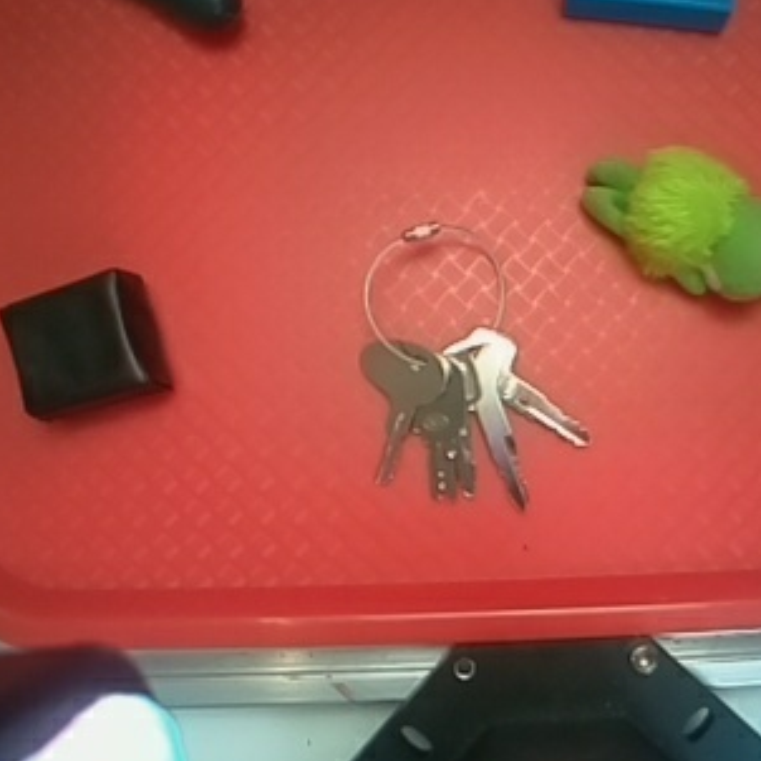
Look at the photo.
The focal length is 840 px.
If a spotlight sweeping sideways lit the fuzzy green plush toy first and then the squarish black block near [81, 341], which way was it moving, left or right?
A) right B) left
B
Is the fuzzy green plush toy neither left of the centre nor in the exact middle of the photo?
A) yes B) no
A
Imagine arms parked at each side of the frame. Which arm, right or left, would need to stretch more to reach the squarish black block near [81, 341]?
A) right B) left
A
